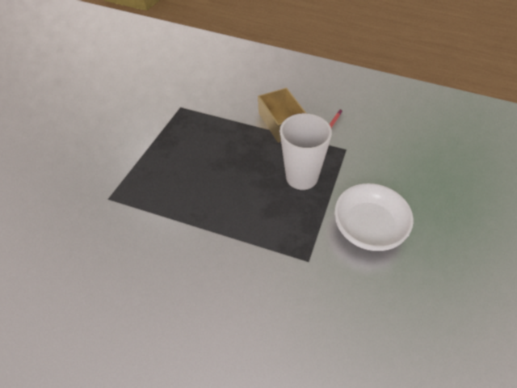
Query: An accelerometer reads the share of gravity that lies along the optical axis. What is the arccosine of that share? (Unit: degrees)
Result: 37 degrees
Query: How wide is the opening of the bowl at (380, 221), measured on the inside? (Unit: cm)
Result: 10.0 cm
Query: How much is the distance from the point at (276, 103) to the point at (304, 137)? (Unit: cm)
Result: 14.7 cm
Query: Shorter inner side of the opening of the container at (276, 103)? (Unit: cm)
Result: 5.0 cm
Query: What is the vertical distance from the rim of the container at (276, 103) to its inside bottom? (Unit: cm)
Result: 3.6 cm
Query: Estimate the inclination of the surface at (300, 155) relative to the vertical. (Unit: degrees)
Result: 6 degrees
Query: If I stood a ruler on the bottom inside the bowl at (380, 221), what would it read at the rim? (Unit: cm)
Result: 2.2 cm
